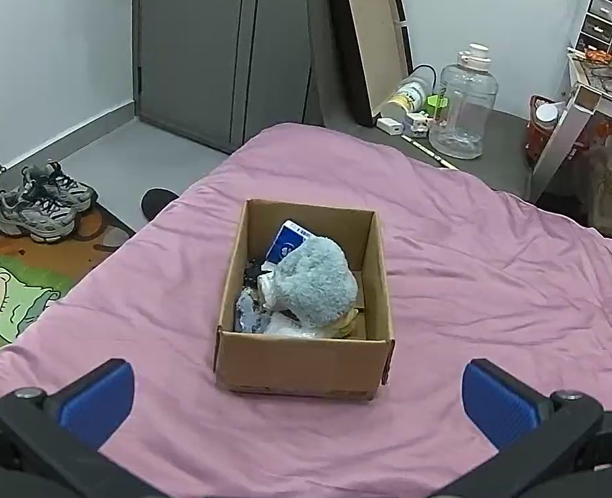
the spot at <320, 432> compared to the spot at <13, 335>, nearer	spot at <320, 432>
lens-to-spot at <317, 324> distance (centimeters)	48.6
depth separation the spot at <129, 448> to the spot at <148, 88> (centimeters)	132.1
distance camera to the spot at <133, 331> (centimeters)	51.0
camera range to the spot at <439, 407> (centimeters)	47.4
